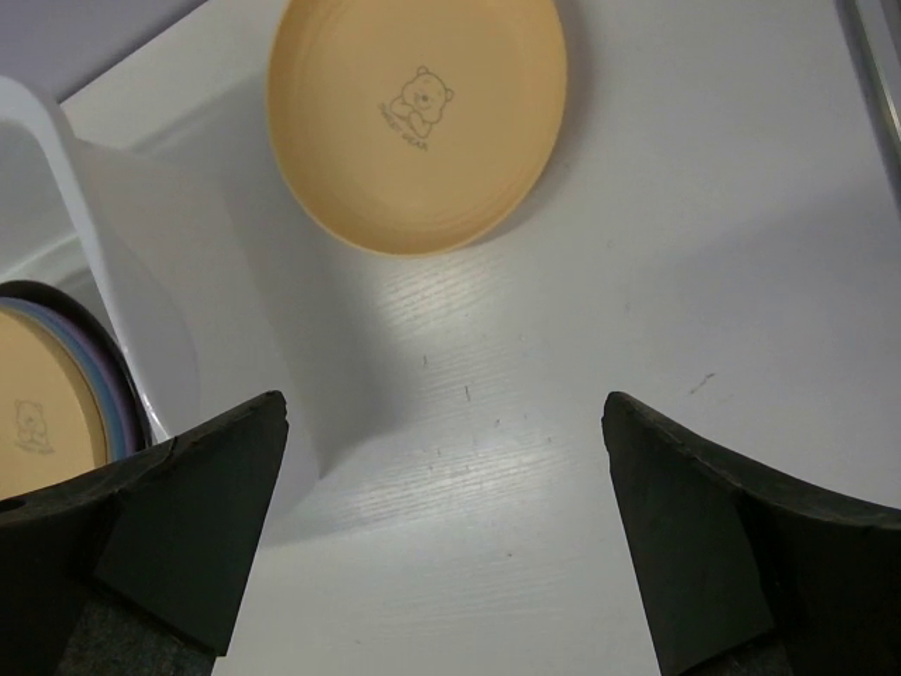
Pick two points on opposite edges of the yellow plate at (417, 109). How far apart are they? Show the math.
Physical size ≈ 19.1 cm
Edge pixels: (269, 127), (558, 127)
Size in pixels = 558 - 269 = 289 px
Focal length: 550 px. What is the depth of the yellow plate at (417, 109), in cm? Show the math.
Depth = focal length × physical size / size in pixels = 550 × 19.1 / 289 = 36.3 cm
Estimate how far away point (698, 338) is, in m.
0.33
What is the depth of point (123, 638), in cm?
7.9
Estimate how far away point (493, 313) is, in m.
0.37
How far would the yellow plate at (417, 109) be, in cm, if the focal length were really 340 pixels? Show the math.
Depth = focal length × physical size / size in pixels = 340 × 19.1 / 289 = 22.5 cm
